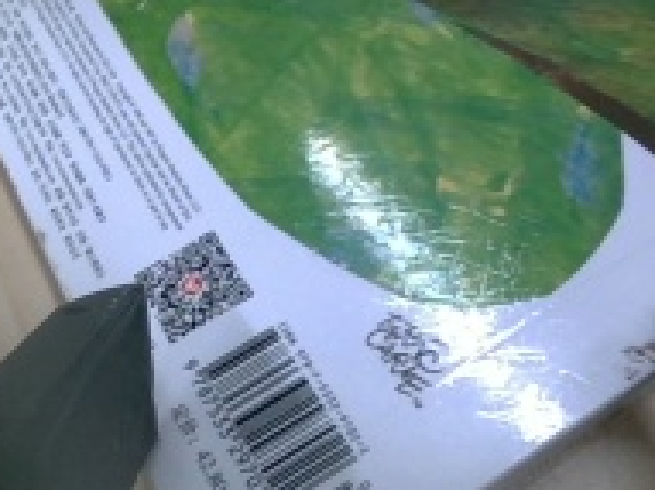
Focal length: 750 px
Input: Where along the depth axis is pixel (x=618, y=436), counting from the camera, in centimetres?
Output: Approximately 11.8 centimetres.
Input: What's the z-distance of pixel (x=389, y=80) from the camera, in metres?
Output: Approximately 0.141 metres.
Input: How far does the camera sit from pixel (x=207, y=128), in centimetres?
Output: Approximately 14.3 centimetres.
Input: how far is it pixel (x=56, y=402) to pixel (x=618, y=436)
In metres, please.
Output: Approximately 0.089 metres.
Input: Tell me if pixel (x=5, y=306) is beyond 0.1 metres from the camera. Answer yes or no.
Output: Yes.
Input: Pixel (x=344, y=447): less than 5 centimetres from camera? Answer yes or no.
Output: No.
